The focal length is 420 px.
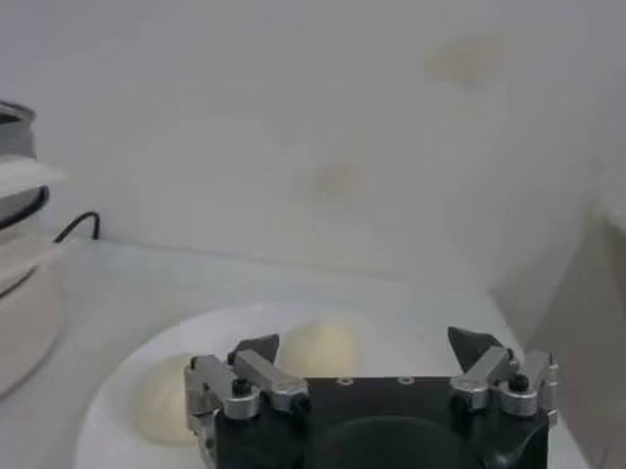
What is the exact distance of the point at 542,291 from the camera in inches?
23.67

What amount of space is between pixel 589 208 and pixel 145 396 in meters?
0.58

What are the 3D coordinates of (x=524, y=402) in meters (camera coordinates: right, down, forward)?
(0.073, 0.058, 0.138)

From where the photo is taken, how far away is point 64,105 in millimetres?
607

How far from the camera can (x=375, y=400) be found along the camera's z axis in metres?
0.15

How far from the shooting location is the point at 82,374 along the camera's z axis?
410 mm

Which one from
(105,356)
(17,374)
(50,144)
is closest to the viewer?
(17,374)

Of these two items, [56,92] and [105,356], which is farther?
[56,92]

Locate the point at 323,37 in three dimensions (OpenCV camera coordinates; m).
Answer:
(0.014, -0.244, 0.524)

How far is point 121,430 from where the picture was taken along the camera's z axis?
348 millimetres

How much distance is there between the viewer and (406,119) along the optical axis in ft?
1.78

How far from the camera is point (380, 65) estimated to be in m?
0.53

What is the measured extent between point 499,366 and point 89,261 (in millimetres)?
584

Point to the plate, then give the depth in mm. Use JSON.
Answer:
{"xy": [114, 396], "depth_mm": 374}

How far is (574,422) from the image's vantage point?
66.3cm

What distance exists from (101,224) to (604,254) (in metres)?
0.75

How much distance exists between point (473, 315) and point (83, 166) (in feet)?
1.99

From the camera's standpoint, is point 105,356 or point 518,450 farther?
point 105,356
